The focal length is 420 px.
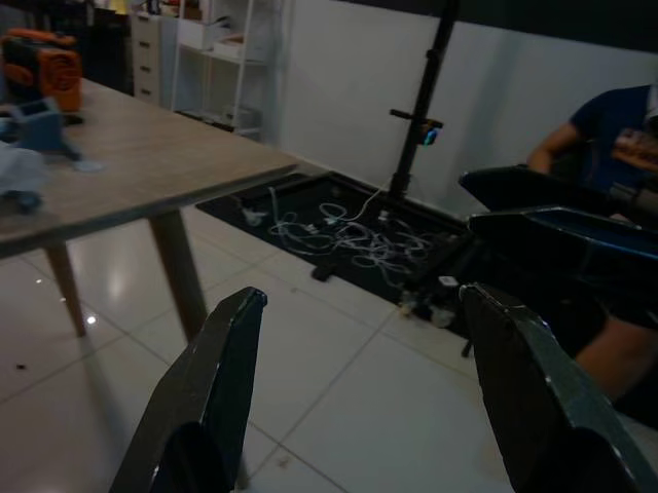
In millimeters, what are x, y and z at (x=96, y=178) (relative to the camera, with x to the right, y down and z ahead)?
(-258, -71, 453)

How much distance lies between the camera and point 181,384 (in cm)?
7.0

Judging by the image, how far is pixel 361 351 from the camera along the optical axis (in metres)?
1.277

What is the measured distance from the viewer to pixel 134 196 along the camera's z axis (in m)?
0.437

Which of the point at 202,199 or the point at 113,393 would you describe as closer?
the point at 202,199

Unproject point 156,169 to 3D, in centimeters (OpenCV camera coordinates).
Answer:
(-21.1, -8.9, 50.0)

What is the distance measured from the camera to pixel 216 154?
58.7cm

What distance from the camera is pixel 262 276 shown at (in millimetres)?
1526

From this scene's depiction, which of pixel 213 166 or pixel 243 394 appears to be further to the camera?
pixel 213 166

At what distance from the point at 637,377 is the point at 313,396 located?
0.737m

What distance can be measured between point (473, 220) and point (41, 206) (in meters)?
0.388

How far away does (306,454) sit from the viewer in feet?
3.093

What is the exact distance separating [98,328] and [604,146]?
152.0cm

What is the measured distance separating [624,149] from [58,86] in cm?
131.2

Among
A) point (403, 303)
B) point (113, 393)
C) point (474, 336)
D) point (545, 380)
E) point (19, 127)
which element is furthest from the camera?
point (403, 303)

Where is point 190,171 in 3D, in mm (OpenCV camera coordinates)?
(-176, -90, 517)

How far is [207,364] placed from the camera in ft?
0.242

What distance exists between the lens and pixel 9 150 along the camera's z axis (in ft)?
1.231

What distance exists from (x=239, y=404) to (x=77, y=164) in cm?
49.0

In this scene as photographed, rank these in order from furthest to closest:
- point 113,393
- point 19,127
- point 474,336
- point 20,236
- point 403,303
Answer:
point 403,303 → point 113,393 → point 19,127 → point 20,236 → point 474,336

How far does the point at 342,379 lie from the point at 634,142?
1.023 meters

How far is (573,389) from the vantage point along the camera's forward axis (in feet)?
0.222

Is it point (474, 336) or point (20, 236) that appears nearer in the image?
point (474, 336)
